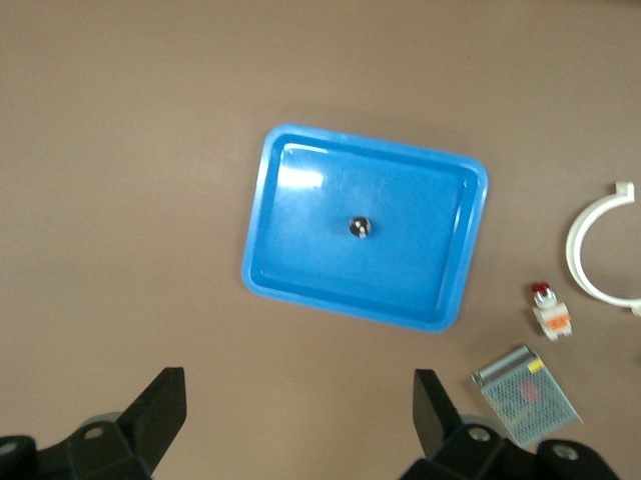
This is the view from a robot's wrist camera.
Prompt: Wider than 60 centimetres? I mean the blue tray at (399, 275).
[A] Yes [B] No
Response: B

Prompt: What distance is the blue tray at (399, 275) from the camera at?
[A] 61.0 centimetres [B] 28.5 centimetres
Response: A

